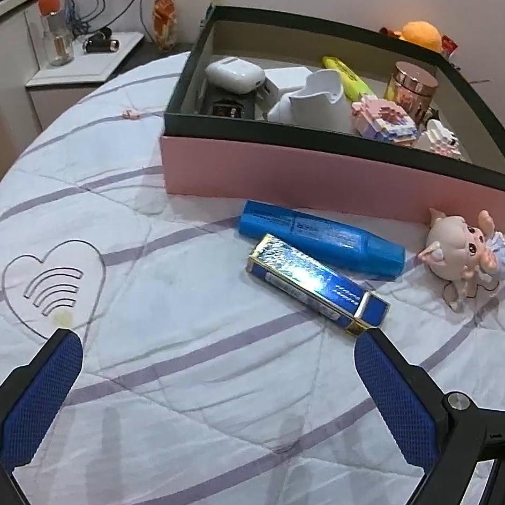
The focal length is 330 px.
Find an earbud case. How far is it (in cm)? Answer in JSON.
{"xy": [234, 75], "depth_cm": 23.8}
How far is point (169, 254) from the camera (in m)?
0.18
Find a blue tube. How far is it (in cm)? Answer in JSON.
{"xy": [322, 240], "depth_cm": 17.9}
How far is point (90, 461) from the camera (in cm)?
11.4
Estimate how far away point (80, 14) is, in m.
0.98
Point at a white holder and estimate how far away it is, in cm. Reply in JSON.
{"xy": [317, 103], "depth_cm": 18.6}
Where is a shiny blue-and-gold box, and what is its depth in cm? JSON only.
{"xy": [317, 285], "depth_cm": 16.0}
